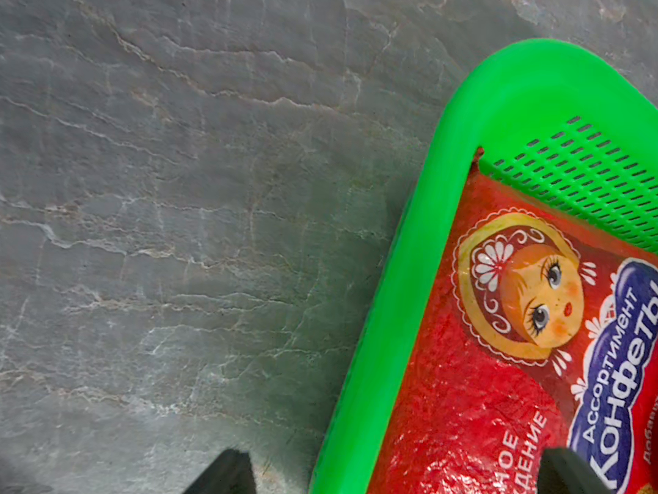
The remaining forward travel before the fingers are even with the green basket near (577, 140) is 0.14 m.
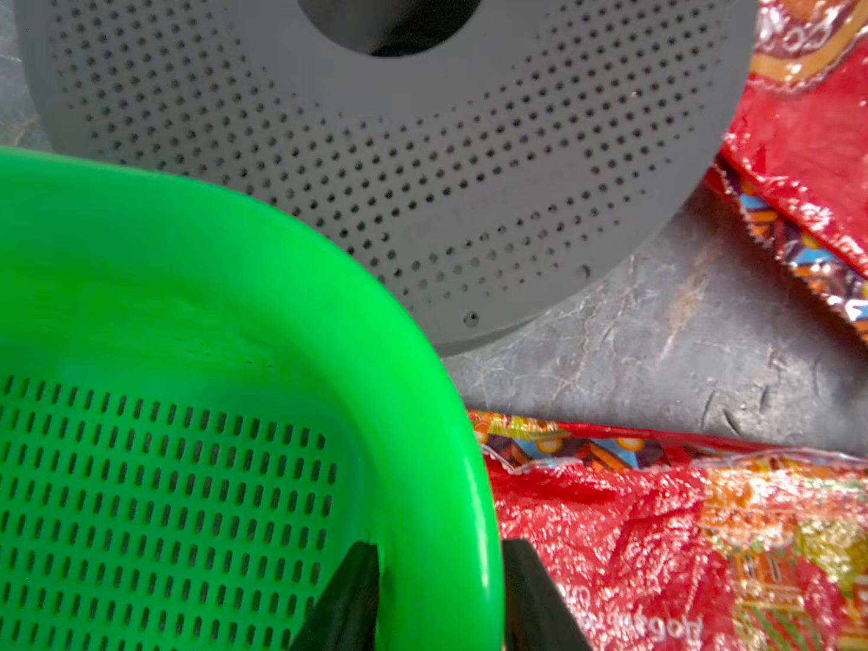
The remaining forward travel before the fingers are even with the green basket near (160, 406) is 0.05 m.
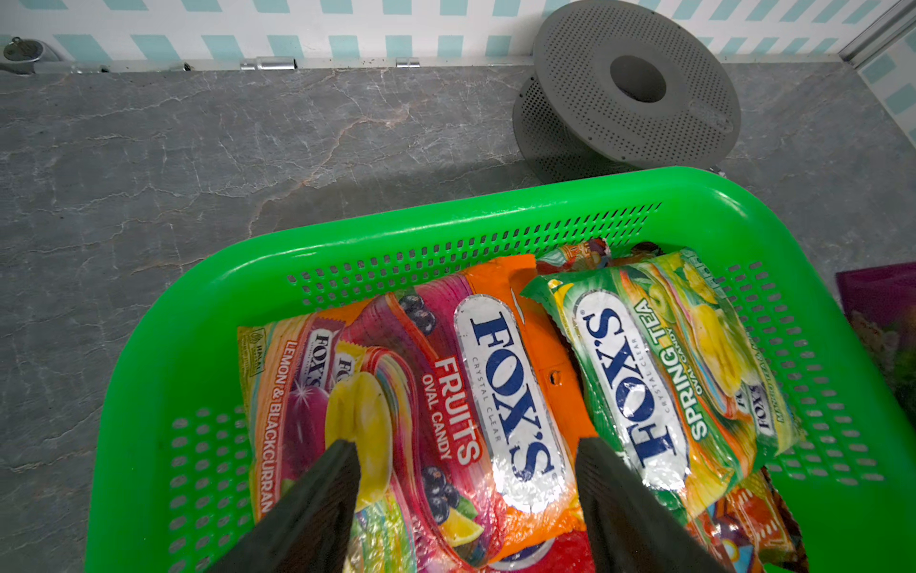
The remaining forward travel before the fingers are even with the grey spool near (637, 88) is 0.29 m.
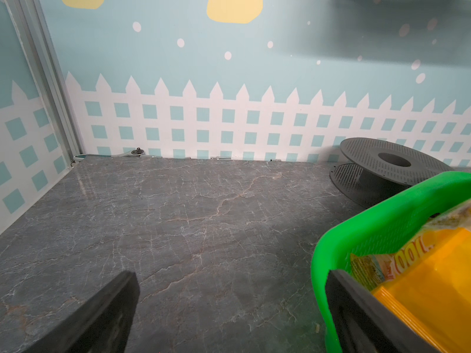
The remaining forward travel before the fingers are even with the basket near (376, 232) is 0.08 m.
